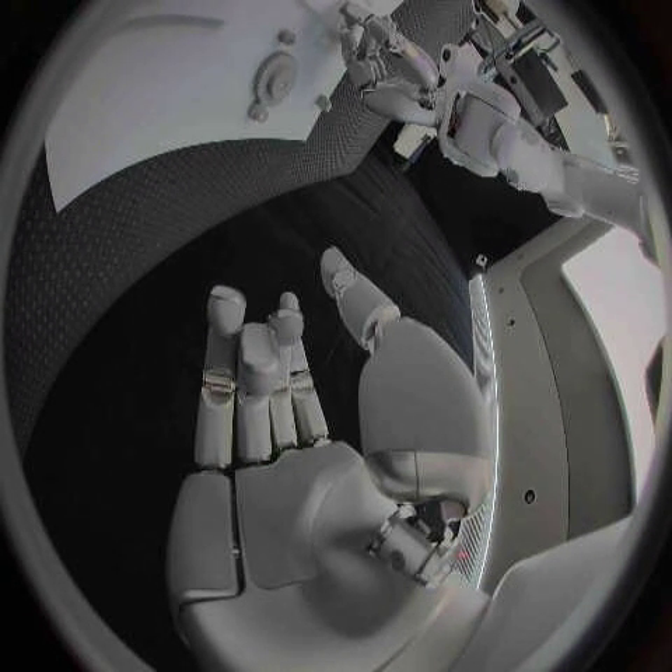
Tell me if the spot at pixel x=380, y=265 is beyond 82 inches from the camera. True or false?
False.
Give the depth of the spot at pixel x=457, y=319 relative to the camera.
It's 61.3 inches away.
Which one is closer up, the spot at pixel x=454, y=235 or the spot at pixel x=387, y=252?
Should be the spot at pixel x=387, y=252.
